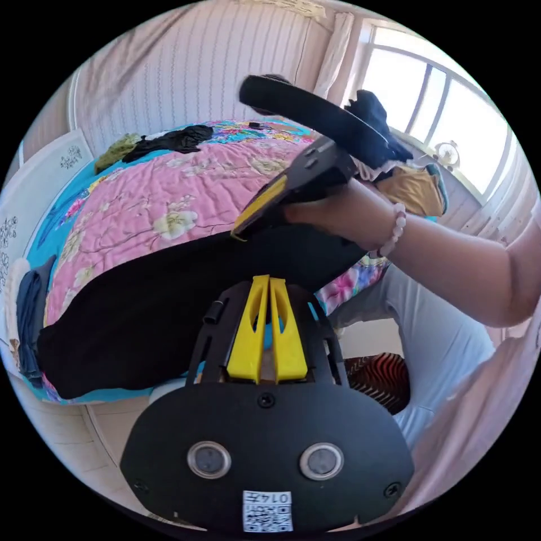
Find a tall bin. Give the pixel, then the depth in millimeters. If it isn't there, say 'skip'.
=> skip
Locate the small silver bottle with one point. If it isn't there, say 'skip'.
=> skip
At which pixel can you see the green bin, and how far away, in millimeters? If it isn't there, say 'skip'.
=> skip
At which pixel can you see the bed, and how far away, in millimeters? If it isn't there, say 'skip'.
=> (169, 185), 447 mm
